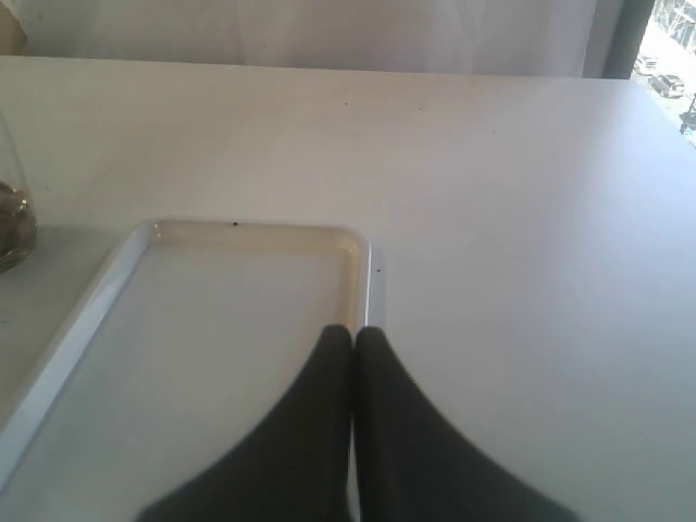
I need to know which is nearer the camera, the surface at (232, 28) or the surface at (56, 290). surface at (56, 290)
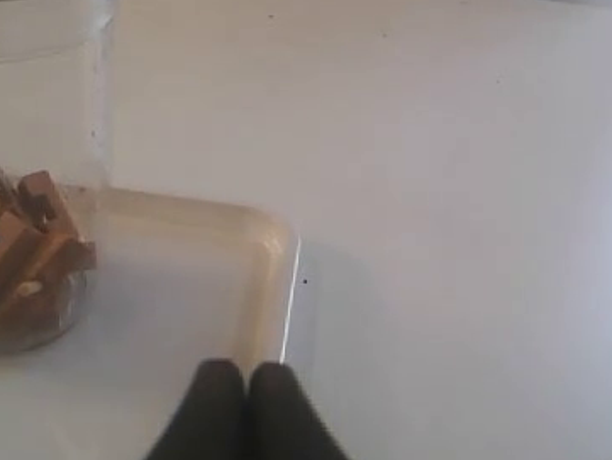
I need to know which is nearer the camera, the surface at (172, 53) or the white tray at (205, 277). white tray at (205, 277)
